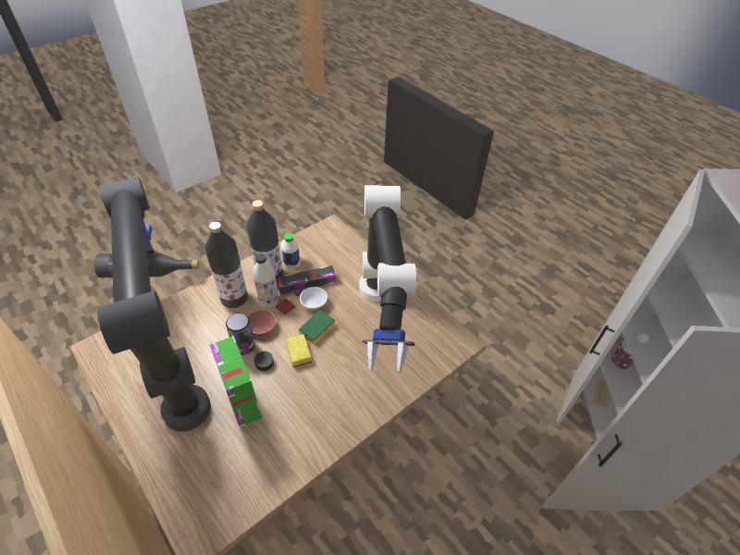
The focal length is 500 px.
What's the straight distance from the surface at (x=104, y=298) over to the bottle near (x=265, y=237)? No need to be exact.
1.6 m.
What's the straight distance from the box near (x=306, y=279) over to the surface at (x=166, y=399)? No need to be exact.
0.6 m.
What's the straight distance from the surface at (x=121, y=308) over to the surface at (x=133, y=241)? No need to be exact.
0.3 m.
